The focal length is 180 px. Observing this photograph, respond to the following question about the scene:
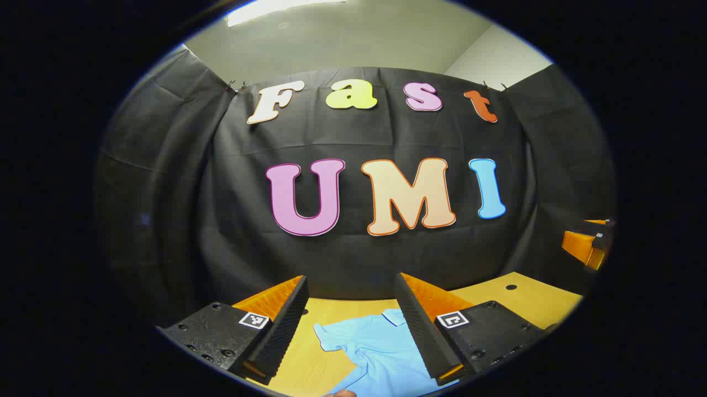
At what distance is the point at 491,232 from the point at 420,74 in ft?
3.43

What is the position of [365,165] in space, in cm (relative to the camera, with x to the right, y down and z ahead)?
(4.6, -14.9, 62.1)

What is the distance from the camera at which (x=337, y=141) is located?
0.66m

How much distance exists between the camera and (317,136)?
671 mm

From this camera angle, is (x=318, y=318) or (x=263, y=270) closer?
(x=318, y=318)

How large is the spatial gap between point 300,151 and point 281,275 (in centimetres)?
56.7

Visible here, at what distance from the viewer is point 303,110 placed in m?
0.73

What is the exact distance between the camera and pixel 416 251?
574 mm

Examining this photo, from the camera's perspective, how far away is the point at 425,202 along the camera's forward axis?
23.19 inches

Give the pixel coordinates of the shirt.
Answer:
(381, 353)

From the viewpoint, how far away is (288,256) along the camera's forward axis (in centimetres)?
59.3

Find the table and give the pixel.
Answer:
(530, 300)

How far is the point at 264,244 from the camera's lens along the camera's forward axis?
0.60 metres

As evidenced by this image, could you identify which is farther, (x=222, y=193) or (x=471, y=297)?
(x=222, y=193)

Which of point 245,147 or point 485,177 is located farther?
point 245,147

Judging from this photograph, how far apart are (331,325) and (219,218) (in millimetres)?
652

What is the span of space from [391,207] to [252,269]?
622 millimetres

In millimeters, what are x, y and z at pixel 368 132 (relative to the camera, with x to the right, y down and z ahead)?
(63, -317, 663)

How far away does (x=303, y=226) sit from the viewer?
1.956 ft
